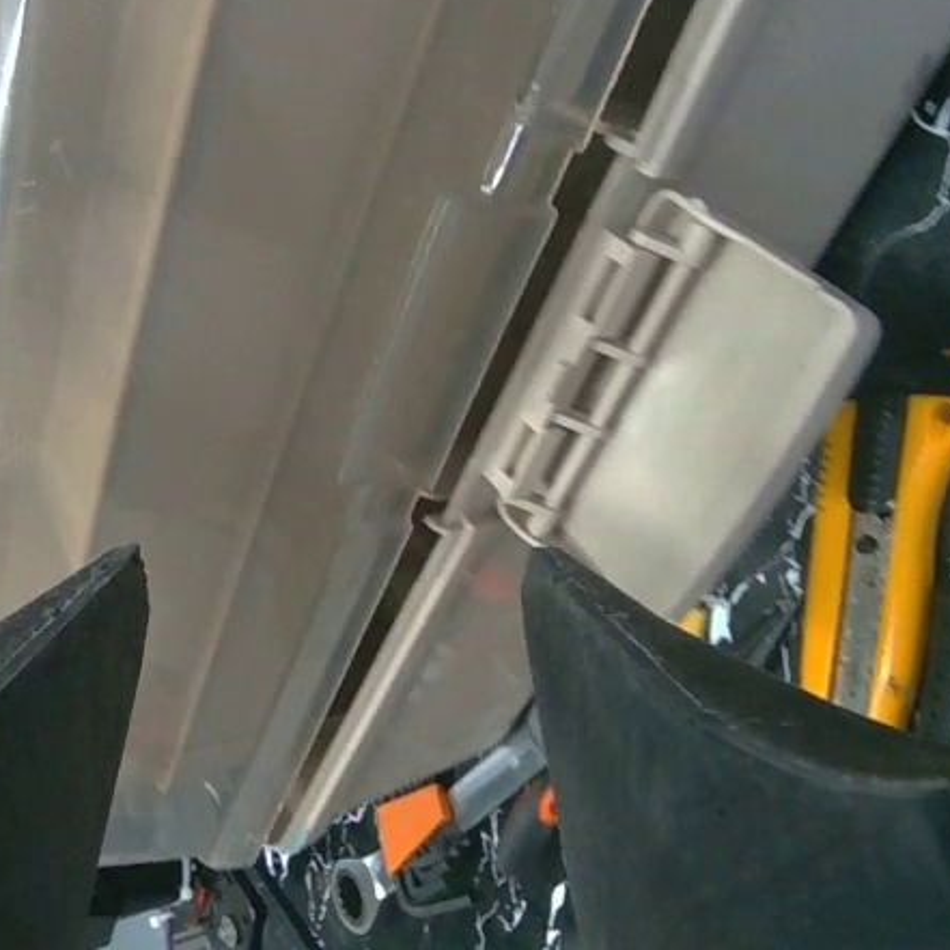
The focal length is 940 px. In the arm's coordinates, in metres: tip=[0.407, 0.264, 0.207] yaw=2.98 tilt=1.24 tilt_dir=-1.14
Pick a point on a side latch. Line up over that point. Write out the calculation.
Side latch: pixel (679, 401)
Going straight down, the gripper lands at: (674, 530)
Error right in the picture ≈ 0.003 m
Error up in the picture ≈ 0.028 m
Picture right, in the arm's axes = (cos(yaw), sin(yaw)) = (cos(2.98), sin(2.98)) = (-0.987, 0.161)
Picture up, in the arm's axes = (-sin(yaw), cos(yaw)) = (-0.161, -0.987)
Move = error right × picture right + error up × picture up = 0.003 × (-0.987, 0.161) + 0.028 × (-0.161, -0.987) = (-0.007, -0.027) m
New position = tip + move = (0.407, 0.264) + (-0.007, -0.027) = (0.400, 0.237) m
Length of the move = √((-0.007)² + (-0.027)²) = 0.028 m
Lined up before moving (within 0.02 m)? 0.028 ≥ 0.02, so no
